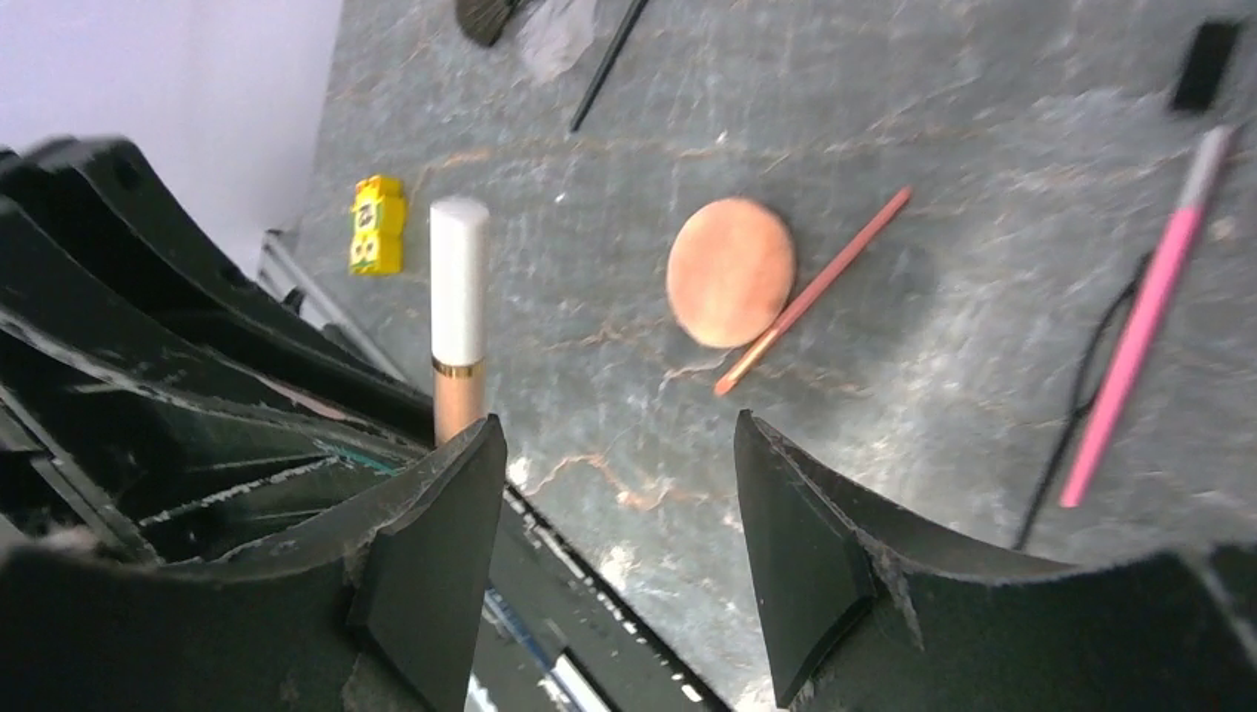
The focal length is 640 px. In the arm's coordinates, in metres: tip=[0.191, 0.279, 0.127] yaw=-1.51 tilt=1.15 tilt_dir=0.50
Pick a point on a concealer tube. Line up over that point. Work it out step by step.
Concealer tube: at (460, 214)
Going straight down, the gripper lands at: (842, 423)
Error right in the picture ≈ -0.015 m
Error up in the picture ≈ 0.047 m
Picture right, in the arm's axes = (cos(yaw), sin(yaw)) = (cos(-1.51), sin(-1.51)) = (0.061, -0.998)
Picture up, in the arm's axes = (-sin(yaw), cos(yaw)) = (0.998, 0.061)
Move = error right · picture right + error up · picture up = -0.015 · (0.061, -0.998) + 0.047 · (0.998, 0.061) = (0.046, 0.018) m
Target = tip + move = (0.191, 0.279) + (0.046, 0.018) = (0.237, 0.297) m
Distance to move = √(0.046² + 0.018²) = 0.049 m
Already lined up (within 0.02 m)? 0.049 ≥ 0.02, so no
